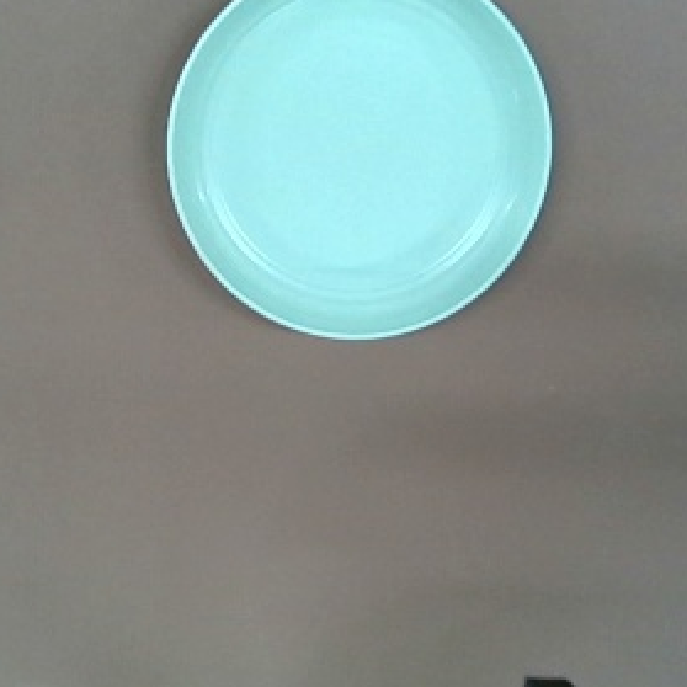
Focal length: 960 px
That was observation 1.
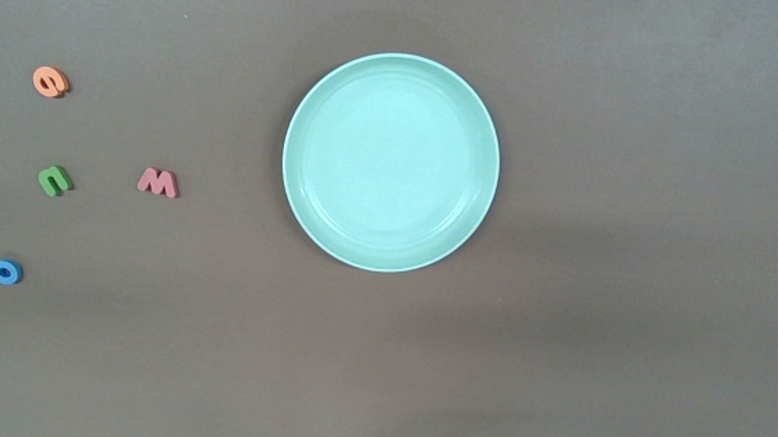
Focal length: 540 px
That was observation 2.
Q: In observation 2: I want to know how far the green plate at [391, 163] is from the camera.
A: Roughly 508mm.
